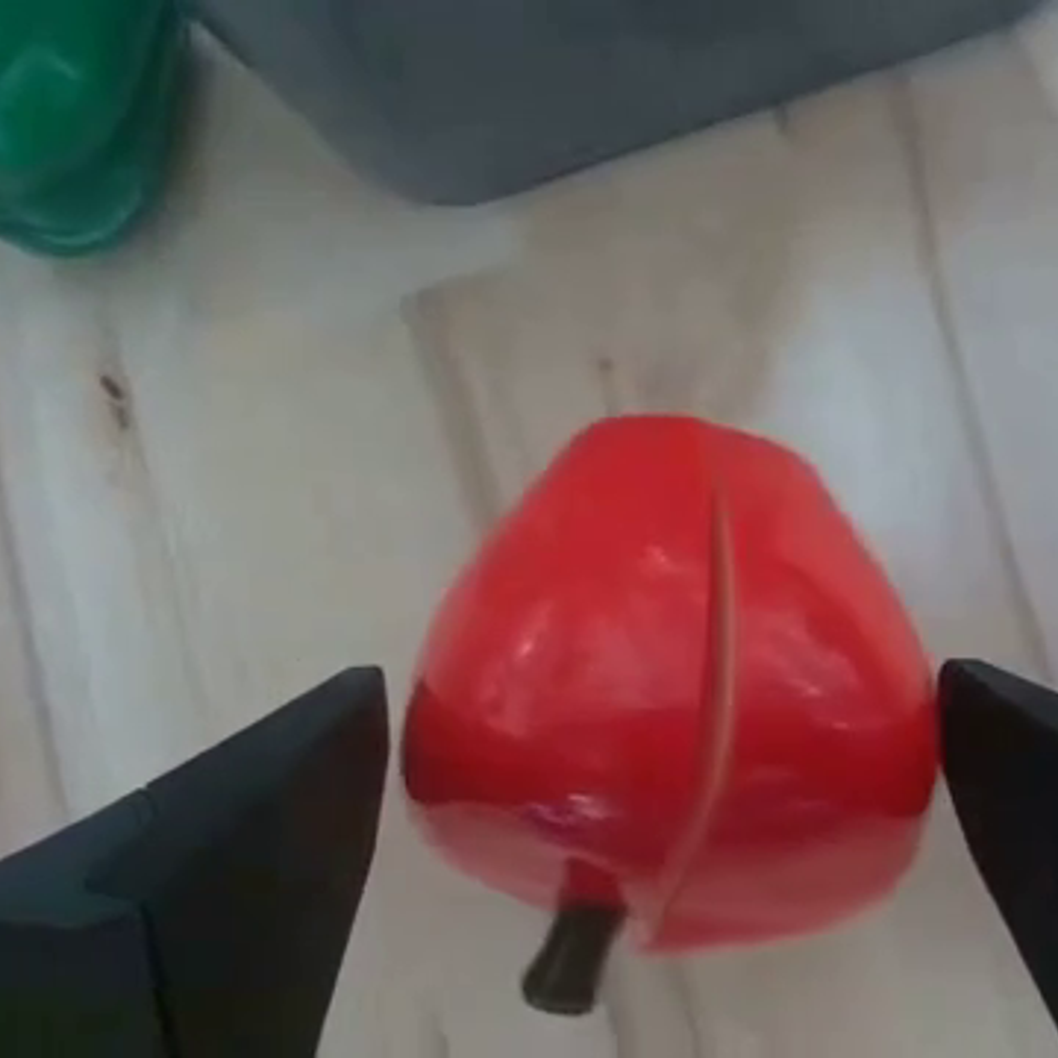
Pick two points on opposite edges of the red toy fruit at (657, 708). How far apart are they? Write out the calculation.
Actual size ≈ 5.3 cm
Opposite edges: (527, 495), (795, 934)
Size in the image = sqrt((795 - 527)^2 + (934 - 495)^2) = 514 px
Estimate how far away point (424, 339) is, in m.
0.152
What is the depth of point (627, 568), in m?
0.092
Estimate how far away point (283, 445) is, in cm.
15.4
